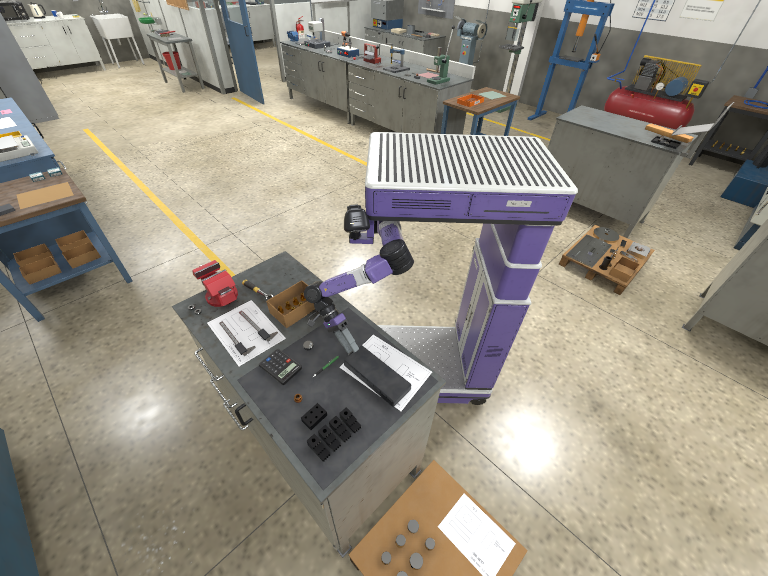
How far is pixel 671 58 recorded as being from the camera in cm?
507.7

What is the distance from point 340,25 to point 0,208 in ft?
24.490

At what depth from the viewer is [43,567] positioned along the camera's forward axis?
167.7 centimetres

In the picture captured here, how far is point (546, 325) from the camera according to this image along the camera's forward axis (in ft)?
9.283

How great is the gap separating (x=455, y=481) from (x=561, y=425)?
2.705 ft

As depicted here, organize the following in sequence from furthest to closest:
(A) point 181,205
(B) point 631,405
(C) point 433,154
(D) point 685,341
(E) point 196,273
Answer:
(A) point 181,205
(D) point 685,341
(B) point 631,405
(E) point 196,273
(C) point 433,154

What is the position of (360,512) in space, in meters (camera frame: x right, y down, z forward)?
(-0.100, 0.952, 1.538)

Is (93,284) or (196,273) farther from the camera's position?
(93,284)

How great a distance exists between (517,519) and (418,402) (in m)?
1.100

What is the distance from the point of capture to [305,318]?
1602 millimetres

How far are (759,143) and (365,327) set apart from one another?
583.1 centimetres

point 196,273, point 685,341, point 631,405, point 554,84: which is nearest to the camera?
point 196,273

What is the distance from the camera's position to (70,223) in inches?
122.45

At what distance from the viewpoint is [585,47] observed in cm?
571.9

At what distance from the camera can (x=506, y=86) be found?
6.779m

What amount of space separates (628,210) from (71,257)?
4.908 metres

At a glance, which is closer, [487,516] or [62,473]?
[487,516]

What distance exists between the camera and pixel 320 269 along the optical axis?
10.626 ft

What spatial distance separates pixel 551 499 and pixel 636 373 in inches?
46.32

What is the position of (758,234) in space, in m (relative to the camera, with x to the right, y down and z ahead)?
(2.610, -0.373, 2.529)

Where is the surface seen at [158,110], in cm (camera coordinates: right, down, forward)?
(-375.1, -295.2, 603.4)

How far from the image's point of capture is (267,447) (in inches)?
64.59

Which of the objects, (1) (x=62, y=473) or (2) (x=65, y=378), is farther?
(2) (x=65, y=378)
